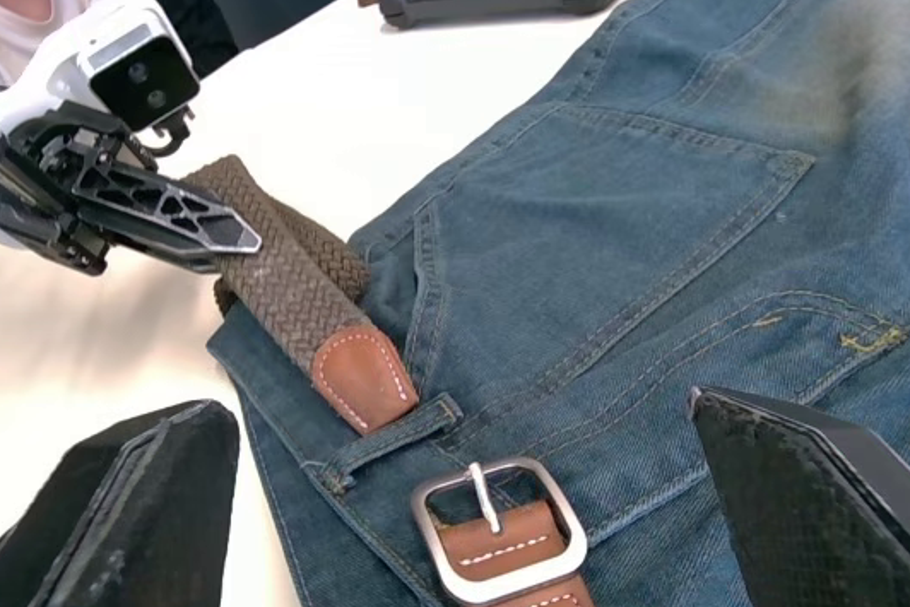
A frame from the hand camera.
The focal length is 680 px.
How wide do my fingers need to spread to hold the silver buckle?
39mm
Tell which is farther away: the strap seen at (283, 284) or the silver buckle.
The strap
